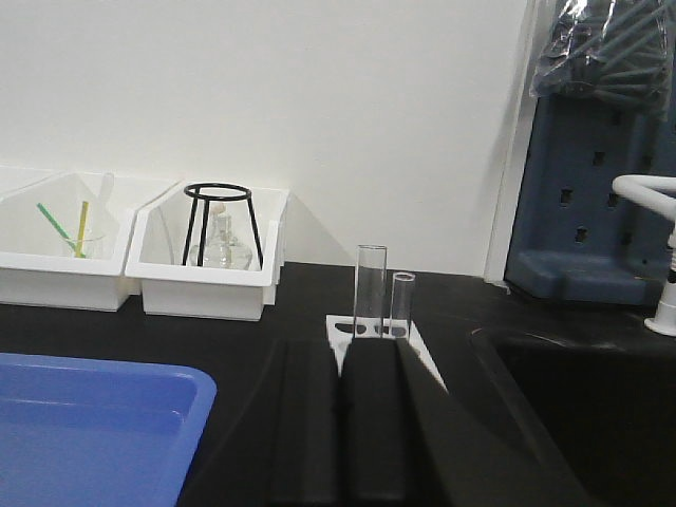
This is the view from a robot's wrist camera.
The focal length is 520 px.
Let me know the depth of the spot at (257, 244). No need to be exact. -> 69 cm
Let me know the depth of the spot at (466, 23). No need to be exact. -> 71 cm
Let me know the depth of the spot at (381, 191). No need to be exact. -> 78 cm
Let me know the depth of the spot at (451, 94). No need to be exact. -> 74 cm
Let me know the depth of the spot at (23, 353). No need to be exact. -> 49 cm
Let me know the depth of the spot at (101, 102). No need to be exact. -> 73 cm
